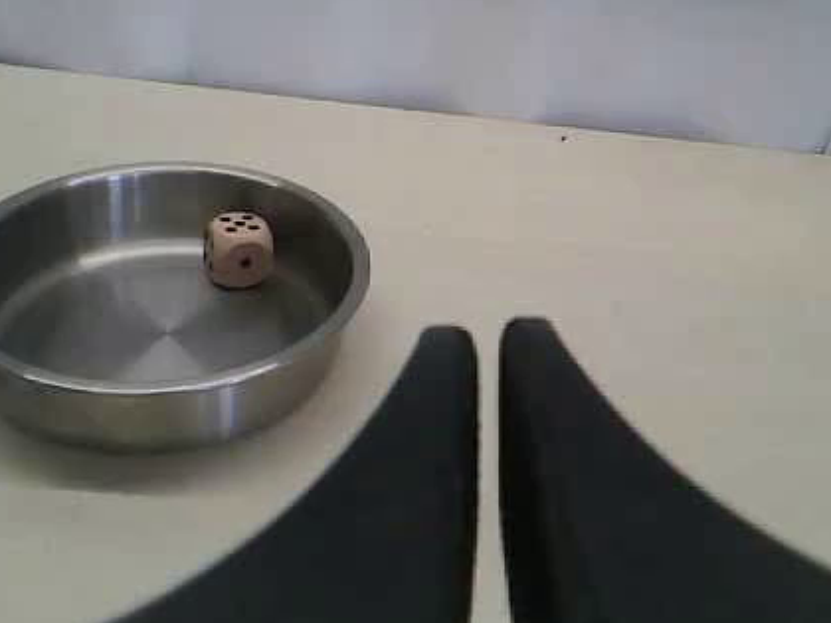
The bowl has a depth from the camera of 14 inches.
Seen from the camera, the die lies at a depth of 19 inches.
